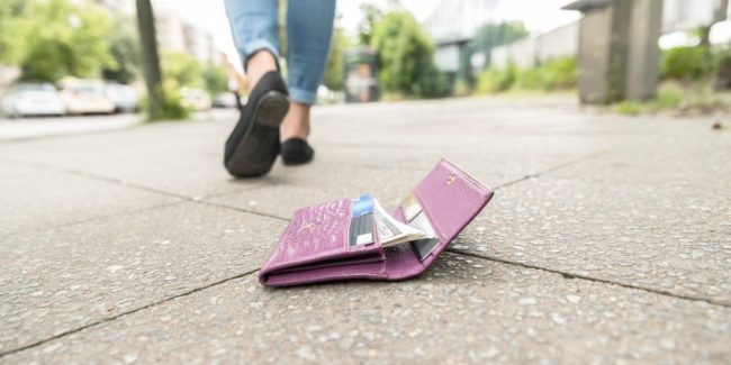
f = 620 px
the open wallet located at (367, 234) measured length: 8.5 inches.
